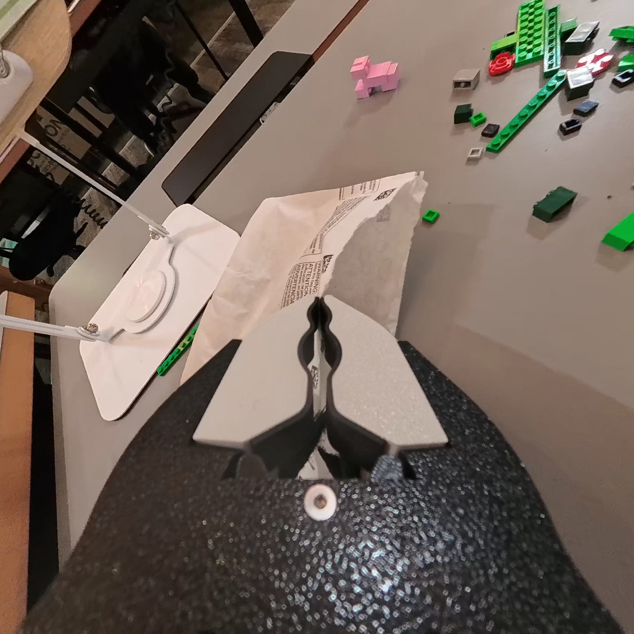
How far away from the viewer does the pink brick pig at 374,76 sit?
237 millimetres
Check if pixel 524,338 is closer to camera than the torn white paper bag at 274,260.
yes
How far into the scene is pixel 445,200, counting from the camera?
182 millimetres
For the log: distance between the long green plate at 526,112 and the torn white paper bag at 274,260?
197 millimetres
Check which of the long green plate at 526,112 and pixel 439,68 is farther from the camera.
pixel 439,68
